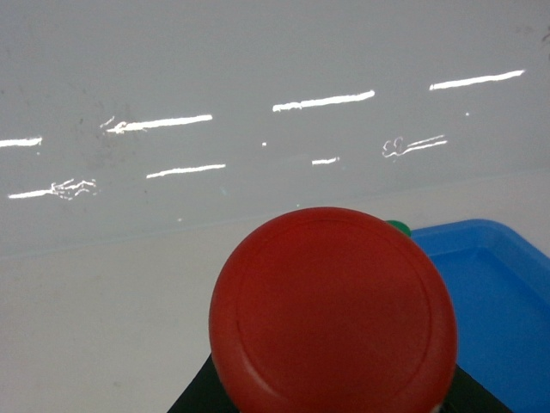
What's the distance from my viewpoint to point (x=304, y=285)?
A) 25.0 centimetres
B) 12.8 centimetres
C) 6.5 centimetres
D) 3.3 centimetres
C
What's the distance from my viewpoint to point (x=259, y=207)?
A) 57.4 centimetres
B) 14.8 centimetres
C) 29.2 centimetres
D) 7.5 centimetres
A
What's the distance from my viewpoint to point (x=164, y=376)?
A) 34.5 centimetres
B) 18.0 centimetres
A
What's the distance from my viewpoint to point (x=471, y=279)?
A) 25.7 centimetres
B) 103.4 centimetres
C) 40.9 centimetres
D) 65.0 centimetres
C
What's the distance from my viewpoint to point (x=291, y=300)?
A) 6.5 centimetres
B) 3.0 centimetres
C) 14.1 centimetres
A
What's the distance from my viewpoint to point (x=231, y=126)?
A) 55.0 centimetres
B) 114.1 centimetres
A
